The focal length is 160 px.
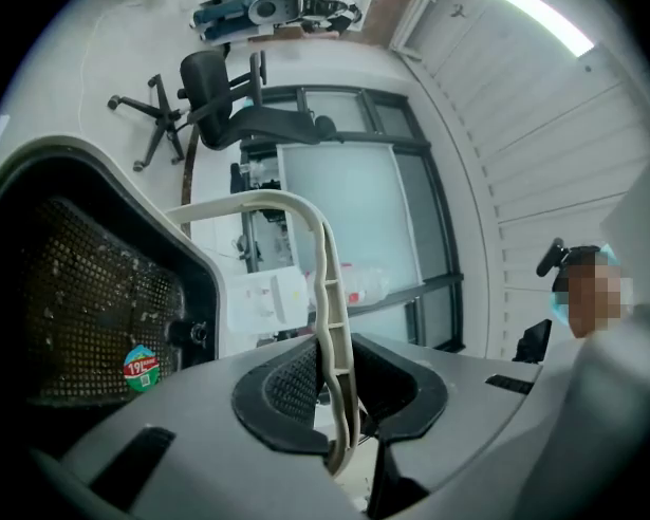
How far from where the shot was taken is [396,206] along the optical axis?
1.523m

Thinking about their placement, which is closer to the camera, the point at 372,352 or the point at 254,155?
the point at 372,352

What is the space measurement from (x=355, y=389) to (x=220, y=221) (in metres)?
1.261

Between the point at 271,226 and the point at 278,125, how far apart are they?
3.188 ft

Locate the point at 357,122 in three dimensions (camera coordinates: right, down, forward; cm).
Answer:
(37.6, -165.0, 152.9)

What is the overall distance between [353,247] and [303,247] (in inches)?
17.99

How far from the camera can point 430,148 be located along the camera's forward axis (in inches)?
61.54

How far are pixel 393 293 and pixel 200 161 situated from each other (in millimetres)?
2025

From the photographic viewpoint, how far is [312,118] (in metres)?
0.951

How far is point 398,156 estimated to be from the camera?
1.667 metres

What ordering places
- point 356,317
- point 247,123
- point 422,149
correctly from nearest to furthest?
point 247,123 < point 356,317 < point 422,149

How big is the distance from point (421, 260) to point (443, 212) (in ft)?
2.197

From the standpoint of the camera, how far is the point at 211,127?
563 mm

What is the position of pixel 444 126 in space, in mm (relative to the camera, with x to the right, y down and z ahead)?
(1420, -1617, 1287)

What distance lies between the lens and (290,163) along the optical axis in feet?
4.647

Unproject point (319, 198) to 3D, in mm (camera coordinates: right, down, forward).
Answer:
(-52, -584, 1449)

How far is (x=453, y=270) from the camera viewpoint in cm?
155.7

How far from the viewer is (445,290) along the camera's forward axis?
156.7 cm

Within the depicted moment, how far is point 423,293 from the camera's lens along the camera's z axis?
142.1cm

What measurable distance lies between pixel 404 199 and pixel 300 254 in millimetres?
1214

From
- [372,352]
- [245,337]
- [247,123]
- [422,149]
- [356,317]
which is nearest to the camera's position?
[372,352]

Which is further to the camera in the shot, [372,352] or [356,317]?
[356,317]

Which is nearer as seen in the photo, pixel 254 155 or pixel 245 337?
pixel 245 337
